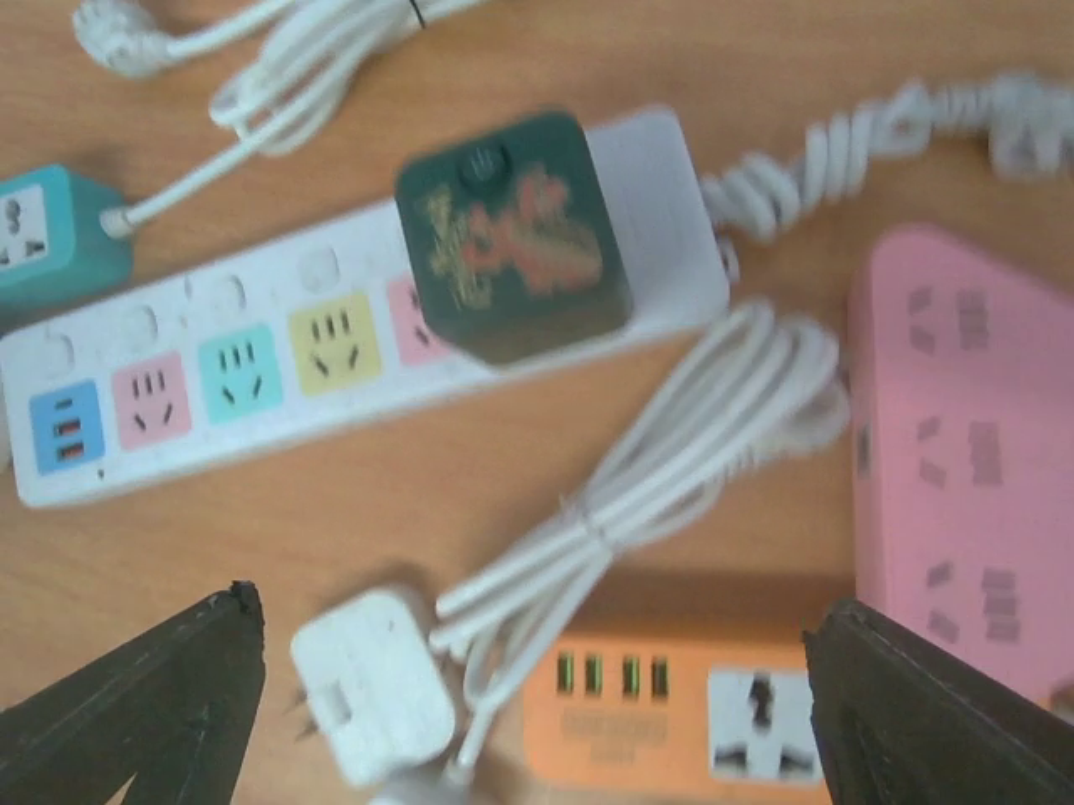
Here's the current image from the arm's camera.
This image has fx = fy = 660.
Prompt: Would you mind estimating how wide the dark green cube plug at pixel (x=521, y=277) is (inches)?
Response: Roughly 2 inches.

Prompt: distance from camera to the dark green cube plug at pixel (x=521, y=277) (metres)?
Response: Roughly 0.18 metres.

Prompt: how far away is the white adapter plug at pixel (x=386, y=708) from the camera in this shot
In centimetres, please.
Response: About 25 centimetres from the camera.

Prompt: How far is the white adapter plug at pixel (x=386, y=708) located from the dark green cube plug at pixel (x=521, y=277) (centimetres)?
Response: They're about 17 centimetres apart.

